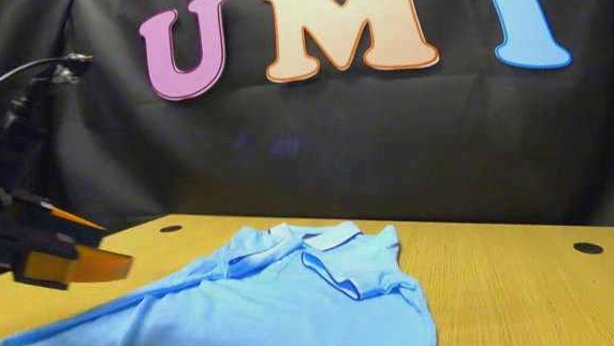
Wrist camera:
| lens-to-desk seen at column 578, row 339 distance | 0.224 metres |
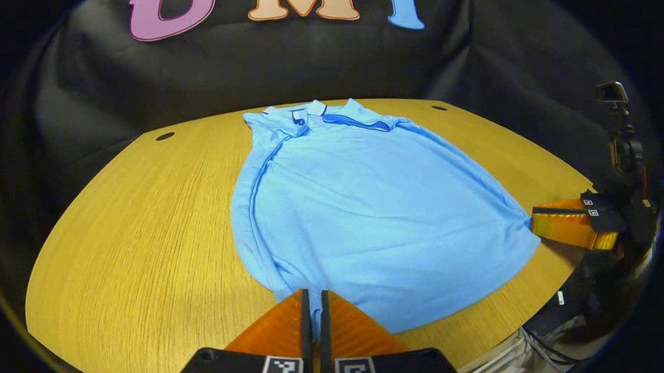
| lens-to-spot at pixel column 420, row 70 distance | 0.702 metres |
